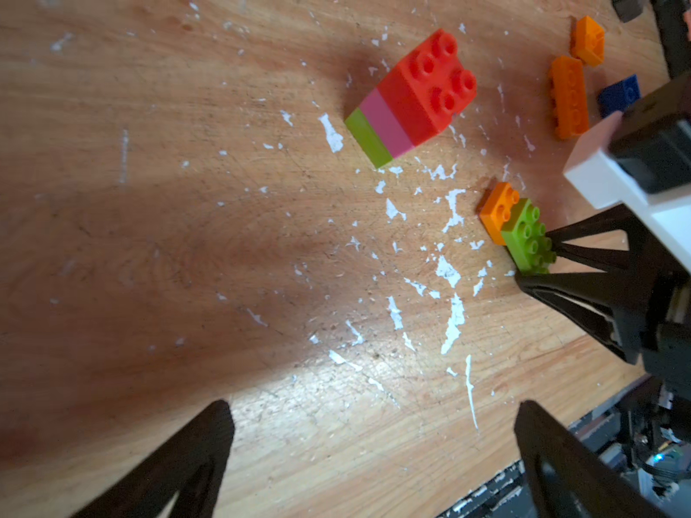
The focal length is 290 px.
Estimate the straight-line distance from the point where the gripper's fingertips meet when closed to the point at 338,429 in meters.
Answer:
0.079

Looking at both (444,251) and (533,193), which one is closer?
(444,251)

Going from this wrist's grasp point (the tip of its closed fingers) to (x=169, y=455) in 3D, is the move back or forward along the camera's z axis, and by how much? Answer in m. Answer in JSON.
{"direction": "back", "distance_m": 0.018}

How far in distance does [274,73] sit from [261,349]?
5.14 inches

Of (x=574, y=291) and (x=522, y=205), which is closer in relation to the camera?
(x=574, y=291)

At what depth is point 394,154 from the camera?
0.153 m

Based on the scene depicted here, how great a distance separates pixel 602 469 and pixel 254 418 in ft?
0.444

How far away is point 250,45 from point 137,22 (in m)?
0.045

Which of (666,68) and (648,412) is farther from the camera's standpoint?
(666,68)

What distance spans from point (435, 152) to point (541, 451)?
16.4cm

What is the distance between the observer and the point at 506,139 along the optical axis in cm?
21.8

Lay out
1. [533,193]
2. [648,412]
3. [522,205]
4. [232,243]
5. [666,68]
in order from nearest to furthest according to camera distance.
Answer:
[232,243], [522,205], [533,193], [648,412], [666,68]

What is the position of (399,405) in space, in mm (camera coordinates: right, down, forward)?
(34, 84, 179)

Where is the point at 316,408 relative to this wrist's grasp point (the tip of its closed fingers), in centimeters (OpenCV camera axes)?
(-2.4, 2.6, 6.2)

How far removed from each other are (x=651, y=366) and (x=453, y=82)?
18.5 centimetres

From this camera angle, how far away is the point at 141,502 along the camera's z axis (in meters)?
0.070

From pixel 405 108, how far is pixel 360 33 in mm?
78

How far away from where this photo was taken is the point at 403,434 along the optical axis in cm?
18.0

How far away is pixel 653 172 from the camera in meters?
0.115

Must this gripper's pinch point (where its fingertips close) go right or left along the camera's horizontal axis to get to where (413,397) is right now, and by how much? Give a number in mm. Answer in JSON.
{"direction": "right", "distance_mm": 35}

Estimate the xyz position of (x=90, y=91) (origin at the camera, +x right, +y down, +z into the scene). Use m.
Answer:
(-0.100, -0.062, 0.123)

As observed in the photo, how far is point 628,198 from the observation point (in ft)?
0.412

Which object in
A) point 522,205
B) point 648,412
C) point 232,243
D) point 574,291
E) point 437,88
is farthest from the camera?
point 648,412

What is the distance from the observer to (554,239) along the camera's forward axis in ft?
0.693

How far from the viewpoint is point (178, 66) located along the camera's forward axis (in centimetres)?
13.5

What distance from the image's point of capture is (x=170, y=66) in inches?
5.25

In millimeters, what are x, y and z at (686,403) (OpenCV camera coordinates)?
(374, 149, 287)
